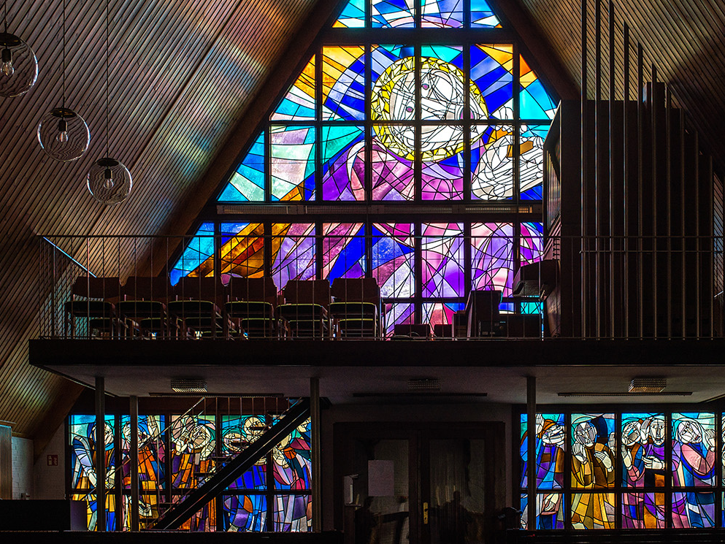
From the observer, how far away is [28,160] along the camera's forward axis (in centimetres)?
1126

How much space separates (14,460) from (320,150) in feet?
21.2

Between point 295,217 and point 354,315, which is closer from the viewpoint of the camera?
point 354,315

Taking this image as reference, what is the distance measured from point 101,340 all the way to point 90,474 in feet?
19.3

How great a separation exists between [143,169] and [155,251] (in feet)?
7.87

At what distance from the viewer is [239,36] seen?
1523cm

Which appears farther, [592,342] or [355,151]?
[355,151]

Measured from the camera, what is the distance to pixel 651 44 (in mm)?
13325

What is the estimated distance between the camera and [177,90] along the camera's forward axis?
14.2 meters

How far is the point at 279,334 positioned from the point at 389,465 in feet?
8.96

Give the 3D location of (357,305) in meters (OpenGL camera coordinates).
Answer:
(-0.05, -0.37, -12.07)

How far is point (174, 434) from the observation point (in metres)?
16.6

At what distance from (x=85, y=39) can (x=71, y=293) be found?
3.27 meters

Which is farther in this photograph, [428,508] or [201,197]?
[201,197]

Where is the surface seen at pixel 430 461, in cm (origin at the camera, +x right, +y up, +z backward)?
(91, -253, -1462)

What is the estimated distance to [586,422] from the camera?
16.4 m

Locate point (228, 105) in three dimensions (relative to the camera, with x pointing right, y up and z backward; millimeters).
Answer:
(-1993, 2492, -16398)

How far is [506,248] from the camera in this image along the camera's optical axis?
1713 cm

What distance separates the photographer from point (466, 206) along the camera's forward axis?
1712 cm

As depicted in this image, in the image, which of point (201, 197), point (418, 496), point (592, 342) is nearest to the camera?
point (592, 342)

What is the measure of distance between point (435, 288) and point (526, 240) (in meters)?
1.63

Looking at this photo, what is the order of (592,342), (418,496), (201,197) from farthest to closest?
(201,197) → (418,496) → (592,342)

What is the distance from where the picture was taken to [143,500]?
54.1ft
